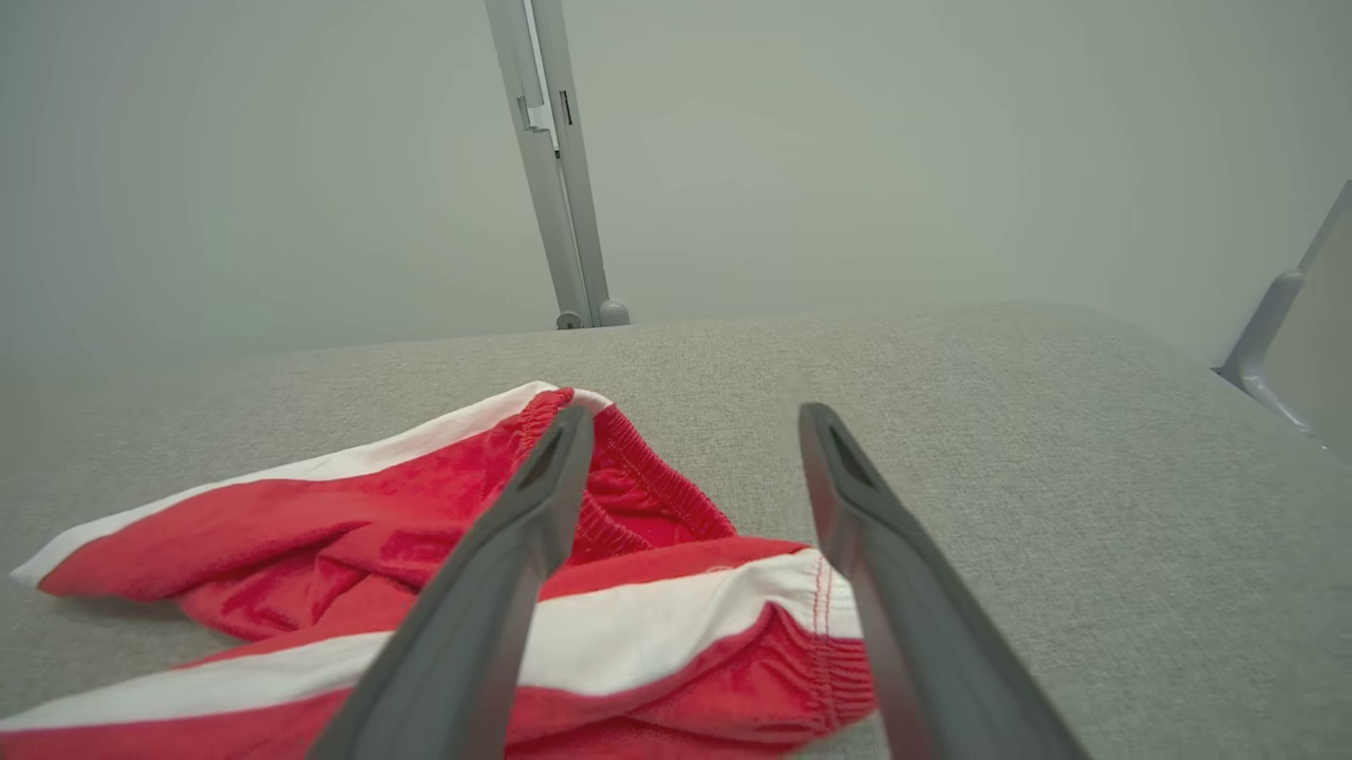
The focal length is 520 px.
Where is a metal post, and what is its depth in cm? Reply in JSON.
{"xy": [546, 160], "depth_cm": 60.6}
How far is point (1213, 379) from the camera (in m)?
0.303
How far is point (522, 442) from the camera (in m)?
0.212
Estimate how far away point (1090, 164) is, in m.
0.595
